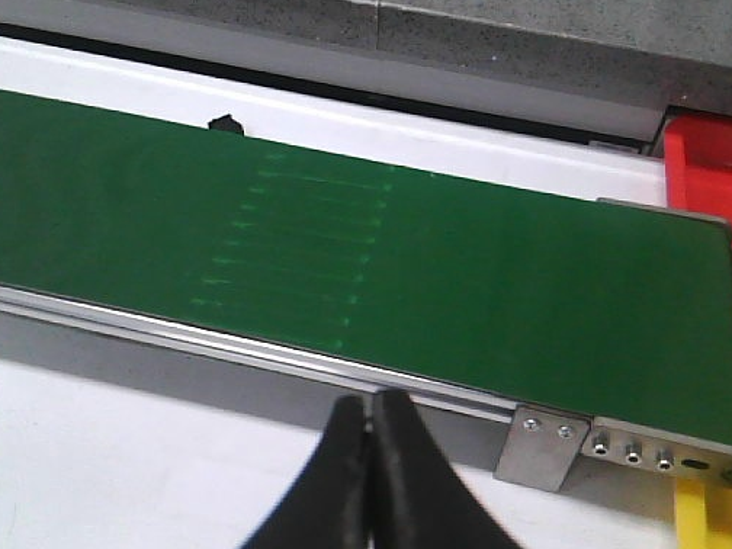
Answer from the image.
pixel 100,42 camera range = 631 millimetres
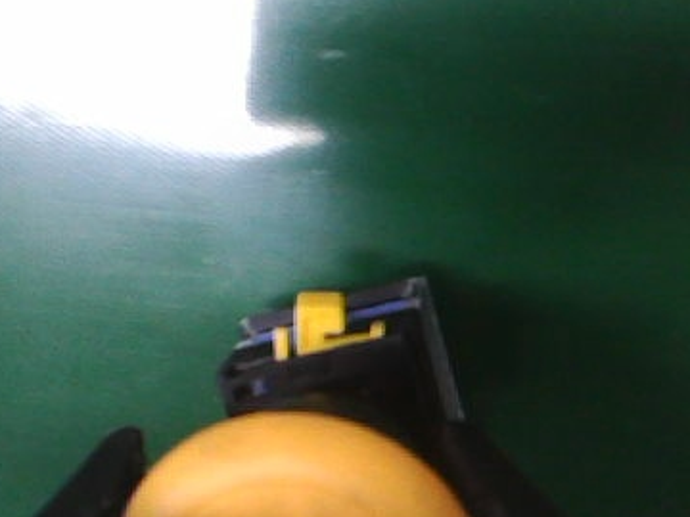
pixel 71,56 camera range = 155 millimetres
